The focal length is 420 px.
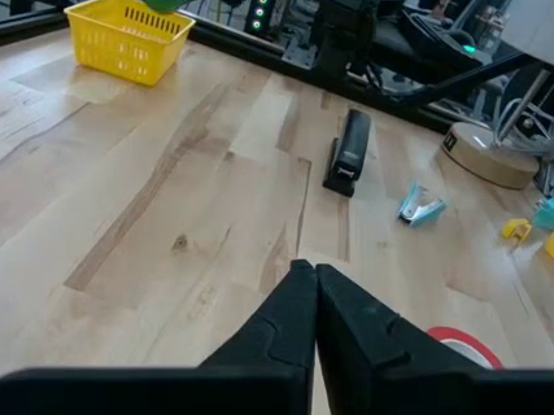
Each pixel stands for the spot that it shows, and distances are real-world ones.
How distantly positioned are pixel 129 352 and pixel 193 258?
0.078 m

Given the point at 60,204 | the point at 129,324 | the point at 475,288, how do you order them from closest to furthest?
the point at 129,324, the point at 60,204, the point at 475,288

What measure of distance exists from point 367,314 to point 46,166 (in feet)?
0.980

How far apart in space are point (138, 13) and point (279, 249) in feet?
1.483

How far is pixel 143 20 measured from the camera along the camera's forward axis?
58.9 cm

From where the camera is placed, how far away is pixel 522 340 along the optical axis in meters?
0.317

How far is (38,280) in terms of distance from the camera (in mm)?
235

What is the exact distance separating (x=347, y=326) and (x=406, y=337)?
1.0 centimetres

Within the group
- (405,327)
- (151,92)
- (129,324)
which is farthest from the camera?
(151,92)

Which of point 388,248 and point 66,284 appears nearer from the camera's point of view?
point 66,284

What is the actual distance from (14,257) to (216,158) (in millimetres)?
183

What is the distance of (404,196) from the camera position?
0.449 m

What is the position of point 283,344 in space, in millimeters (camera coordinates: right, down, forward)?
(1, 21, 64)

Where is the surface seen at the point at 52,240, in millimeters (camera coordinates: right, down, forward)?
(-139, 21, 258)

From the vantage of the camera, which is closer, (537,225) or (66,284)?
(66,284)

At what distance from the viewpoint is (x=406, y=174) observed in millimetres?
498

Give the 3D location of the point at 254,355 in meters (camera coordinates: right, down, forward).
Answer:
(-0.003, 0.021, 0.061)

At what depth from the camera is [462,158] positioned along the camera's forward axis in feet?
2.024

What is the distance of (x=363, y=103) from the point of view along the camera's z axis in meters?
0.712

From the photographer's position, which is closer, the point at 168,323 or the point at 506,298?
the point at 168,323

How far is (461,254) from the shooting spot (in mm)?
381

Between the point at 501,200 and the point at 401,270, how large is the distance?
0.862 ft

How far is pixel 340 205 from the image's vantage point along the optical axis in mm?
388
